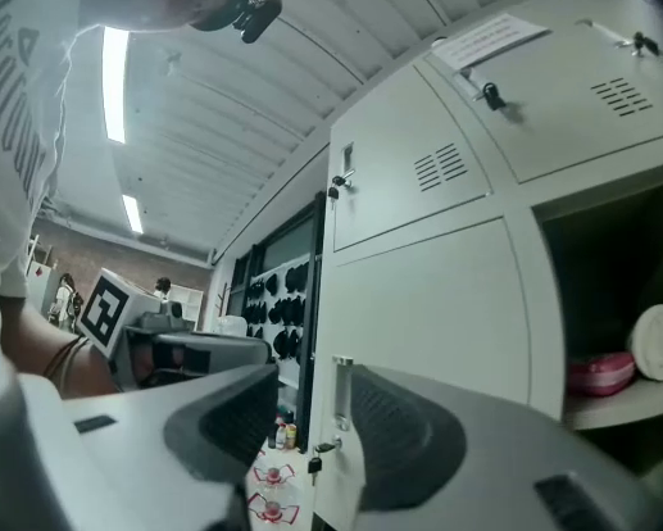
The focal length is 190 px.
Can you tell how far the door handle at (343, 393) is from the camera?
Options: 101 cm | 63 cm | 25 cm | 40 cm
=> 25 cm
I want the one farther from the camera, the point at (260, 185) or the point at (278, 441).
Options: the point at (278, 441) | the point at (260, 185)
=> the point at (260, 185)
Figure out whether the point at (473, 361) or the point at (189, 127) is nearer the camera.
Options: the point at (189, 127) | the point at (473, 361)
=> the point at (473, 361)
distance from camera to the point at (145, 204)?
Options: 111 cm | 231 cm
=> 231 cm
What's the range from the camera to the point at (164, 227)?
Options: 301 cm | 610 cm
=> 301 cm
What is the distance between the camera and the point at (290, 181)?
Options: 186 cm | 308 cm
=> 186 cm
